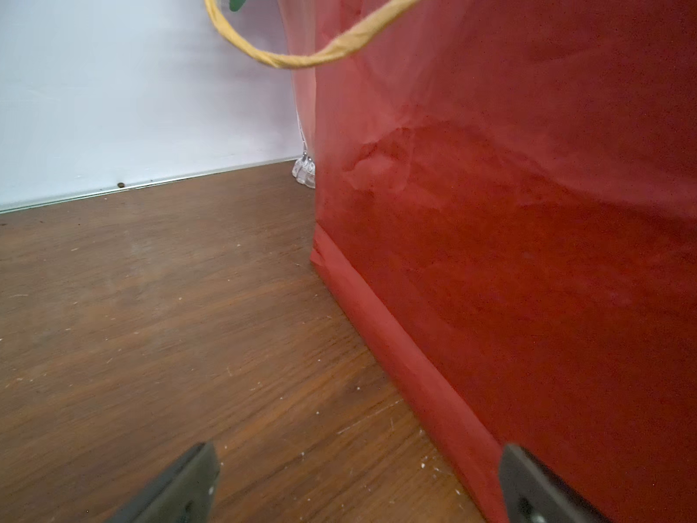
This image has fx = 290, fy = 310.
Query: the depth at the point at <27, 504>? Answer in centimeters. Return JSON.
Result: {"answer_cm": 16.5}
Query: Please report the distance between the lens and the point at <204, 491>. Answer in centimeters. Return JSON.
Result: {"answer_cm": 8.5}
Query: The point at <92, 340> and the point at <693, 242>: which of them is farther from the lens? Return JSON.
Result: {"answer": "point at <92, 340>"}
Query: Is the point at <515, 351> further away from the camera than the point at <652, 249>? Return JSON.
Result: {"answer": true}
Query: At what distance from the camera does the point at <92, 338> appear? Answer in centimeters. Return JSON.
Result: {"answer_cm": 24.2}
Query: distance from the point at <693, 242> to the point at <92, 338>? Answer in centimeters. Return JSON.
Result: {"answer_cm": 34.9}
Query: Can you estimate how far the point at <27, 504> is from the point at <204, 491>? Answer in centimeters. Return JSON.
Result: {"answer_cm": 17.7}
